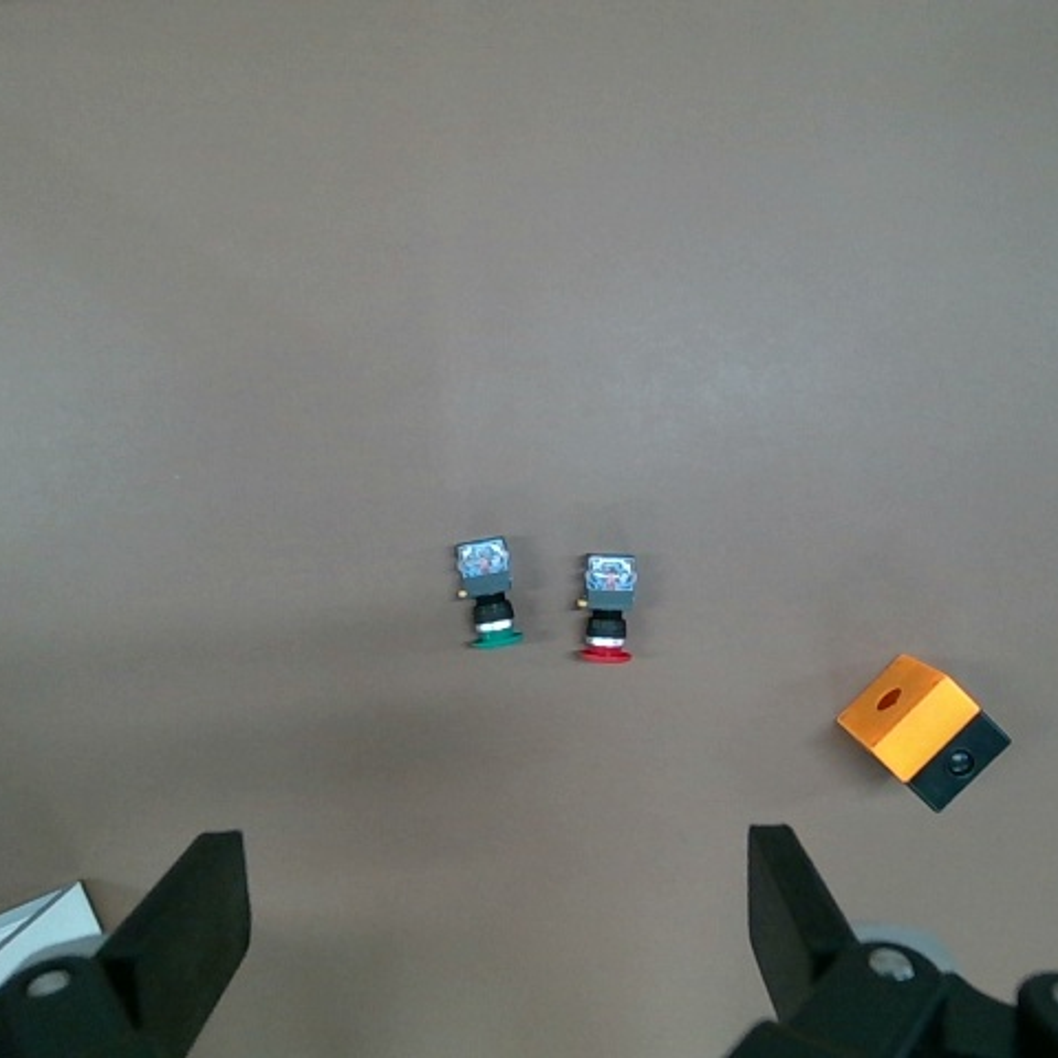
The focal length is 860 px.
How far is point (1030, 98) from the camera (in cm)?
60.9
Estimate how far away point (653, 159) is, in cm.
61.2
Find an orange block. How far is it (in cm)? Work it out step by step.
Location: (913, 706)
Endpoints: (871, 751), (946, 676)
Size in the image = sqrt((946 - 871)**2 + (751 - 676)**2) = 106 px
Physical size ~ 7.1 cm
Depth = focal length * physical size / size in the image = 860 * 7.1 / 106 = 57.6 cm
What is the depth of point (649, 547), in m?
0.636
